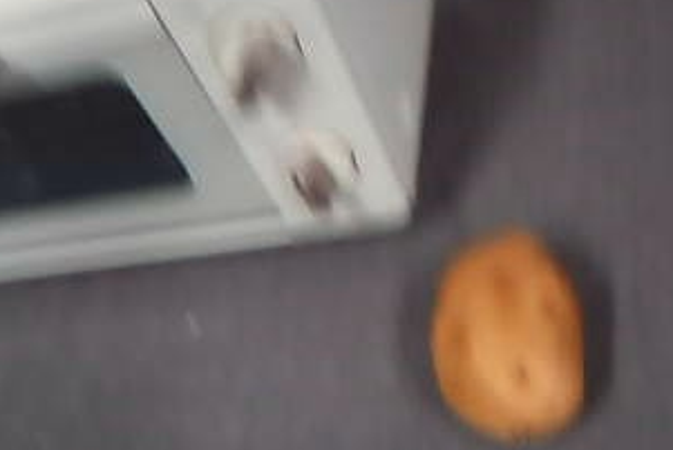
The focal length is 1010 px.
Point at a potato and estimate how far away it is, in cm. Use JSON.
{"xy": [508, 332], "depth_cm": 40.8}
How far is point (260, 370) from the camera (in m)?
0.515
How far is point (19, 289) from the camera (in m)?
0.622
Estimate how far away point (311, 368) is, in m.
0.504
